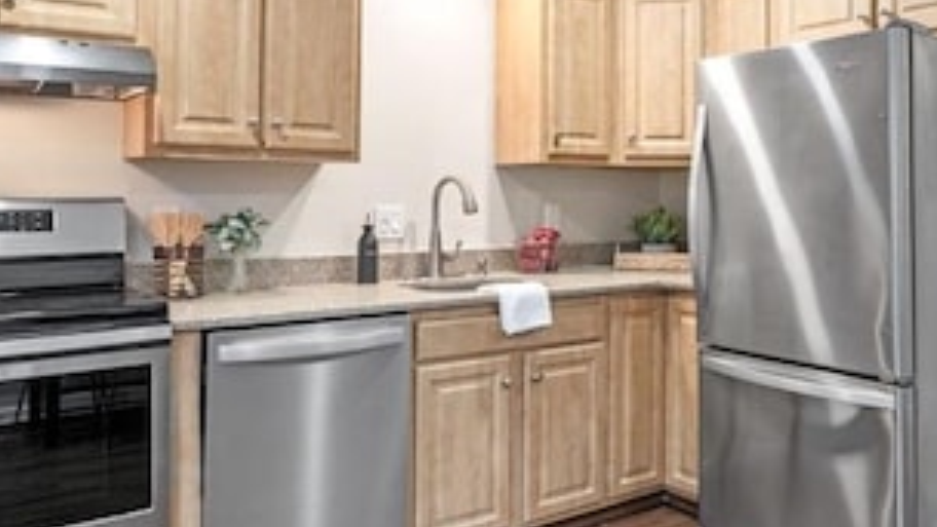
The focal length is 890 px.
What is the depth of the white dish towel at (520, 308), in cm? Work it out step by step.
Opposite edges: (479, 289), (548, 289)
Real span: about 25.0 cm
Span in pixels = 548 - 479 = 69 px
Distance = focal length * real span / span in pixels = 890 * 25.0 / 69 = 322.5 cm
